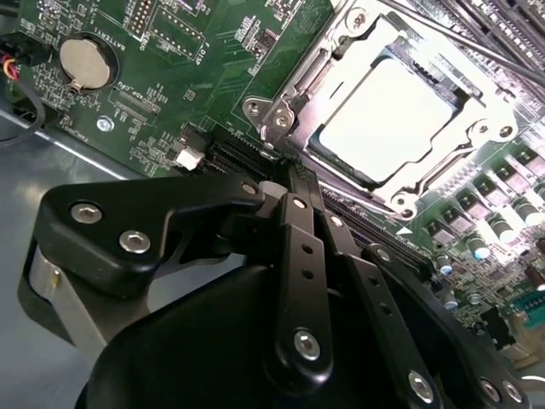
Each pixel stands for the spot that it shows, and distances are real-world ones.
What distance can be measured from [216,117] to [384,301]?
107 millimetres

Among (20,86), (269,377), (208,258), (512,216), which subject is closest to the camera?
(269,377)

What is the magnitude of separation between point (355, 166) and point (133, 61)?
10.6cm

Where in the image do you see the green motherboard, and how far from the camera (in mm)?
[197, 60], 139 mm

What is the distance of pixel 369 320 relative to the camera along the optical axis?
0.079 m

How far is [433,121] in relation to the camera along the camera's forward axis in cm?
14.0

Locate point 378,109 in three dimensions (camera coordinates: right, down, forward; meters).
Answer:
(0.044, -0.038, 0.137)

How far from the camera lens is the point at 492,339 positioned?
0.206 meters

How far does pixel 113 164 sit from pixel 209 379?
0.457 ft

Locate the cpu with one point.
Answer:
[388,118]

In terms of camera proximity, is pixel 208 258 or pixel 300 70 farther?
pixel 300 70

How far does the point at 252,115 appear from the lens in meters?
0.150

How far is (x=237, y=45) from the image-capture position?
135 millimetres

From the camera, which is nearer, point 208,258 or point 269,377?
point 269,377

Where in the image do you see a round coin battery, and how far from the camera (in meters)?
[85,62], 0.136 meters

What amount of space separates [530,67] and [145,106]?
160 mm

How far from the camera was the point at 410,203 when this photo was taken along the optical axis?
16.6 cm

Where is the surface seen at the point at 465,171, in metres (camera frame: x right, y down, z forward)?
(0.093, -0.014, 0.160)

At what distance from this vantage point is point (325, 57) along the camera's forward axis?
0.423 ft

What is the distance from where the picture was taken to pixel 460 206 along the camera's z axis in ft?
0.561
